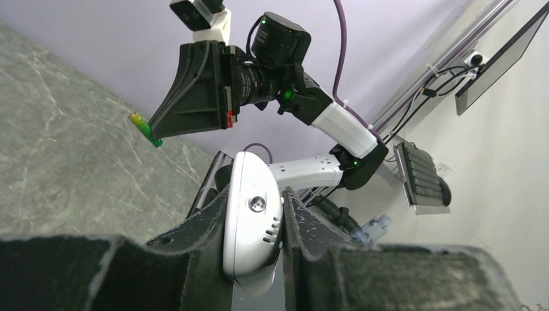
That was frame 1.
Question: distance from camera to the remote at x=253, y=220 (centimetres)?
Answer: About 9.1 cm.

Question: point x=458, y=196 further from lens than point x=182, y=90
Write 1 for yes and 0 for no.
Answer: 1

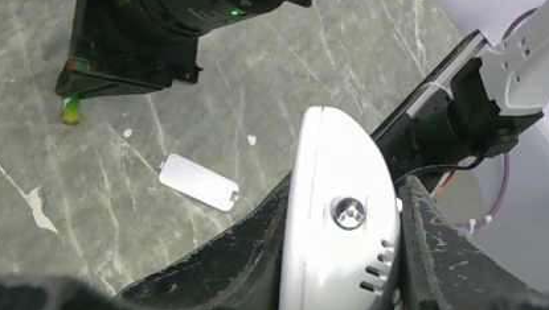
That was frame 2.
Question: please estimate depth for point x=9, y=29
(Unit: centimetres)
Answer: About 43.6 cm.

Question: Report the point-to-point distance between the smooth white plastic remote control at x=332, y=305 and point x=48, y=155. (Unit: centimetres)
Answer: About 36.2 cm.

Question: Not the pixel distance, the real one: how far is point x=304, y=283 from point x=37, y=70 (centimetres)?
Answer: About 39.1 cm.

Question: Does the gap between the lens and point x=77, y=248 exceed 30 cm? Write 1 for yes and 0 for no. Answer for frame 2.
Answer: 1

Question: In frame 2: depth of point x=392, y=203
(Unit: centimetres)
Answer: About 9.7 cm.

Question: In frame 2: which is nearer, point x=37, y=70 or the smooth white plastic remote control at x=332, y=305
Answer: The smooth white plastic remote control at x=332, y=305.

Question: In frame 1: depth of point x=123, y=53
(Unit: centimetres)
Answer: About 71.4 cm.

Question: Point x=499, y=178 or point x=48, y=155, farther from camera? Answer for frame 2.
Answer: Point x=499, y=178.

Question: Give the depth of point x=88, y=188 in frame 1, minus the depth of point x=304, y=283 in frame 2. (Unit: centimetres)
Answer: 38.7 cm.

